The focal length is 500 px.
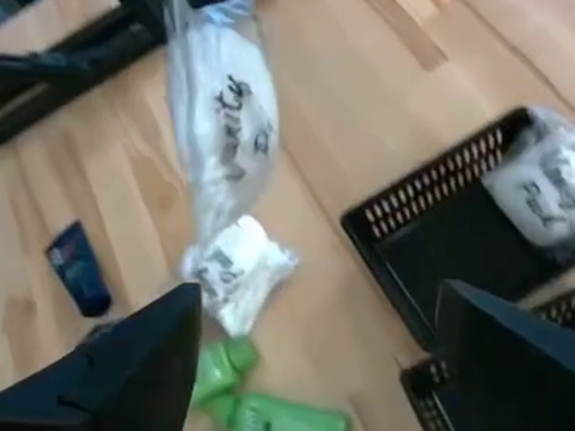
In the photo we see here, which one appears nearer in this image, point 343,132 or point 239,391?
point 239,391

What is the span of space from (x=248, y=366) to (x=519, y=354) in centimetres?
32.6

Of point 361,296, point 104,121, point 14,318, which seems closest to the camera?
point 361,296

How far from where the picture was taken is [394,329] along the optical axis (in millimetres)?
374

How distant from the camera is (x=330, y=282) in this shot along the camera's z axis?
0.40 m

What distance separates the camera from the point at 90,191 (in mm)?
501

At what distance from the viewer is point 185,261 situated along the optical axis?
0.43 meters

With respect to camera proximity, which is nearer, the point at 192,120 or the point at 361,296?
the point at 192,120

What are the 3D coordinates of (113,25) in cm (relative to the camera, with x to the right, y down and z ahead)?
(-19.2, -21.0, 55.7)

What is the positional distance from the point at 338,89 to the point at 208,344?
25.5 centimetres

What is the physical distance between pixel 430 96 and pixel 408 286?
0.17 m

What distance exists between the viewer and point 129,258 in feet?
1.50

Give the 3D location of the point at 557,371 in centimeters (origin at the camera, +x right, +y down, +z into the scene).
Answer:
(3.8, 2.2, 7.1)

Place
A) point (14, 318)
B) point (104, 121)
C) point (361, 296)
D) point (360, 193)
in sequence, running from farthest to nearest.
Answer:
1. point (104, 121)
2. point (14, 318)
3. point (360, 193)
4. point (361, 296)

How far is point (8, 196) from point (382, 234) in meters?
0.39

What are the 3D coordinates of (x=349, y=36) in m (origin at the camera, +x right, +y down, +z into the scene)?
(0.060, -0.172, 0.490)

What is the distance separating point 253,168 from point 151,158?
12.96 inches

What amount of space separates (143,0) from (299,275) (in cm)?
27.7

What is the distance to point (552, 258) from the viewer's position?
1.147 ft

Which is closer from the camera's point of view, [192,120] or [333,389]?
[192,120]

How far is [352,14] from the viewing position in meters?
0.50

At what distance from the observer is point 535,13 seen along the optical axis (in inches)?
17.54

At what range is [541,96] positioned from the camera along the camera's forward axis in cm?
41.4
